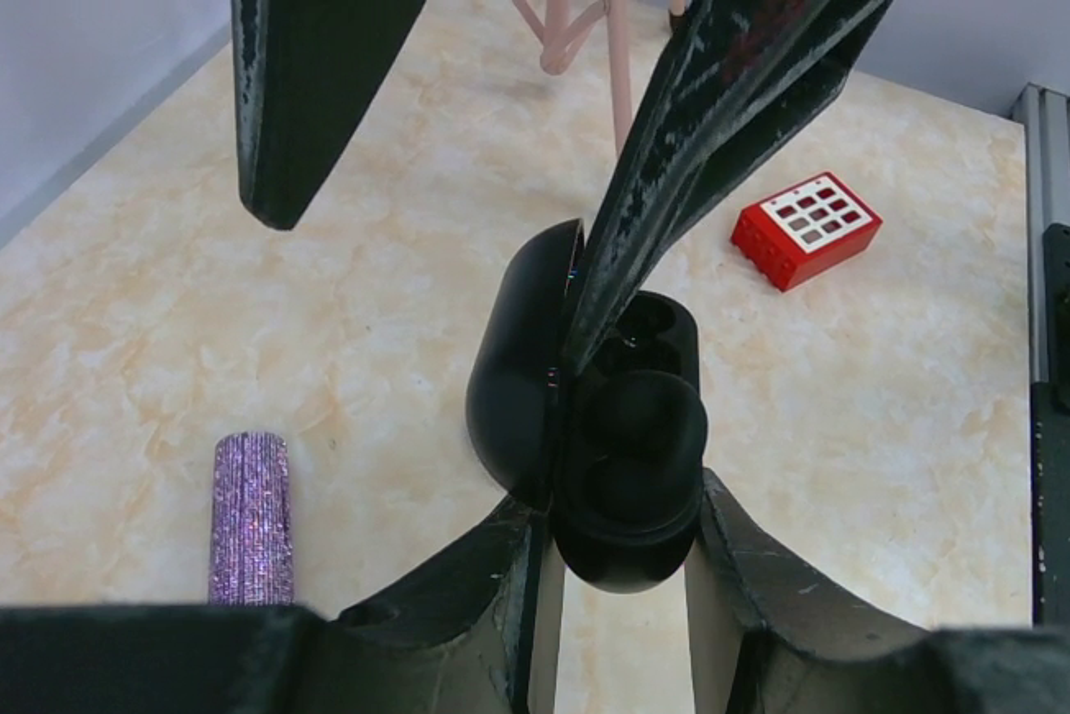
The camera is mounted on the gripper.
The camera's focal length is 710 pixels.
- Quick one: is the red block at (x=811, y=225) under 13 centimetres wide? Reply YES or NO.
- YES.
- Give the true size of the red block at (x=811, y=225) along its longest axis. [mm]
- 101 millimetres.
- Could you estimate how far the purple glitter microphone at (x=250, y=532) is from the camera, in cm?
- 35.6 centimetres.
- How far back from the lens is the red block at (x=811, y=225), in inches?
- 21.2 inches.
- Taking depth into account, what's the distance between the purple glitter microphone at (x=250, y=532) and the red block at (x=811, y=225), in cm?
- 42.7 centimetres.
